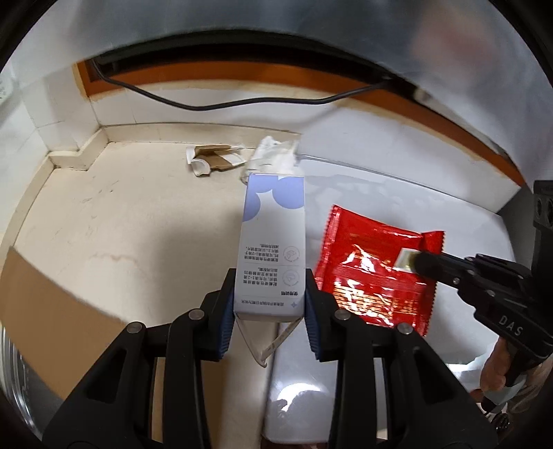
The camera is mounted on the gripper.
the point at (392,124) distance to camera ... 26.8 cm
the point at (438,115) distance to camera ... 22.5 cm
the point at (192,116) distance to camera ... 30.9 cm
the point at (413,177) distance to camera ... 33.9 cm
the point at (229,371) distance to camera ... 16.7 cm
